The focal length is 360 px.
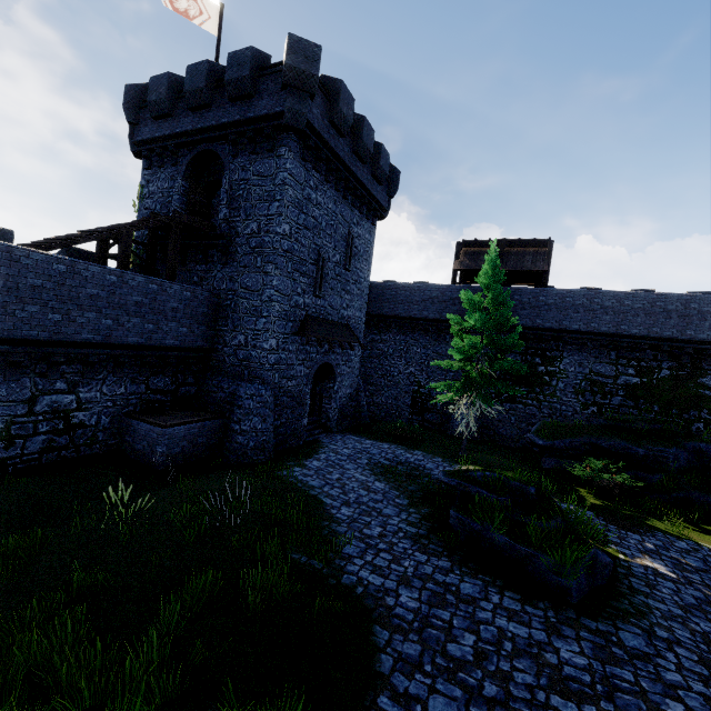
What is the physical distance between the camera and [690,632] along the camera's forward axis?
6902mm

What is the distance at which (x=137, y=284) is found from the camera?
1289cm

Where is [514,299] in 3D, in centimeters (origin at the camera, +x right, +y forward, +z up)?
(1057, 2358, 372)

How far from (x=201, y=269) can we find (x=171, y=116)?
25.3ft

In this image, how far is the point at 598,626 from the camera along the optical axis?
6.59m

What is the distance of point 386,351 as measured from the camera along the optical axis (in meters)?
27.9

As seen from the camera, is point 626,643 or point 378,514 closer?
point 626,643

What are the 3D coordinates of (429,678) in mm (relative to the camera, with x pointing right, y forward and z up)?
(1130, 5438, -4936)

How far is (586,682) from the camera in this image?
17.6ft

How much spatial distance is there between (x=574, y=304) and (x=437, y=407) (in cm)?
1107

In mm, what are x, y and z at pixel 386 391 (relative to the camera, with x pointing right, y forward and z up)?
(2387, 27781, -2822)

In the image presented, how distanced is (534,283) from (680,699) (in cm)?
2575

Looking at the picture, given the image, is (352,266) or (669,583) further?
(352,266)

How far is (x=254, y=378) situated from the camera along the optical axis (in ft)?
50.5

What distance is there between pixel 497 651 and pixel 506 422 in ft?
64.9

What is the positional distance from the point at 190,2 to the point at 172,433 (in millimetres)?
19667

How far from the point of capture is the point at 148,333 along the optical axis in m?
13.5

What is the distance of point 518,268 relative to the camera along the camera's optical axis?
23.7 meters

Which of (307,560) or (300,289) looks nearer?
(307,560)

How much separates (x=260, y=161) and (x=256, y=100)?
2403 mm

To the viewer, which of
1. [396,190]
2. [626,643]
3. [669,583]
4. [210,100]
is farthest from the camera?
[396,190]

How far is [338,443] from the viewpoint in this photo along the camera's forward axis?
1825cm

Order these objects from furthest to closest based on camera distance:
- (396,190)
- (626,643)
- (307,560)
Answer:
(396,190) > (307,560) > (626,643)
